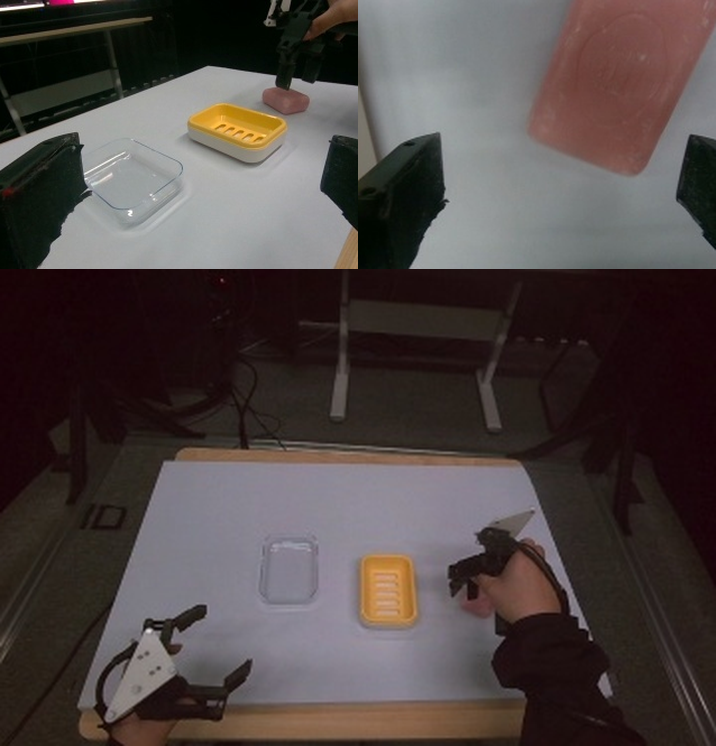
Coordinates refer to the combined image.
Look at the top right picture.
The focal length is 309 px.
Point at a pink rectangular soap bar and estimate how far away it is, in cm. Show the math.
Position in the image: (626, 68)
Edges: (560, 39), (683, 87)
Span in the image = √((683 − 560)² + (87 − 39)²) = 132 px
Physical span ≈ 5.1 cm
Depth = focal length × physical span / span in the image = 309 × 5.1 / 132 = 11.9 cm
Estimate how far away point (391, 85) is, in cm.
15.6
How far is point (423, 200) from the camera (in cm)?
8.4
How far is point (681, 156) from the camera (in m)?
0.151
